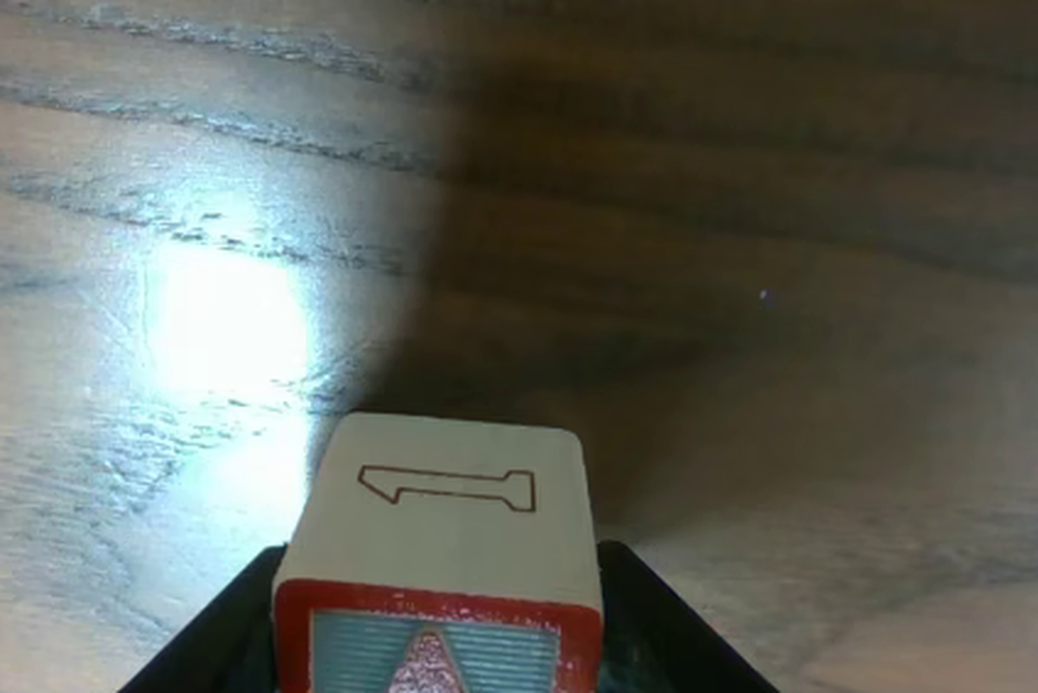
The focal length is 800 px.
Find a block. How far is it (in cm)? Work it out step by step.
Location: (439, 576)
Endpoints: (275, 586), (598, 586)
Size in pixels = 598 - 275 = 323 px
True size ≈ 3.1 cm
Depth = focal length · true size / size in pixels = 800 · 3.1 / 323 = 7.7 cm
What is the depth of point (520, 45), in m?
0.080
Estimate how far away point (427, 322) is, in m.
0.092
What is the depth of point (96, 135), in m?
0.088
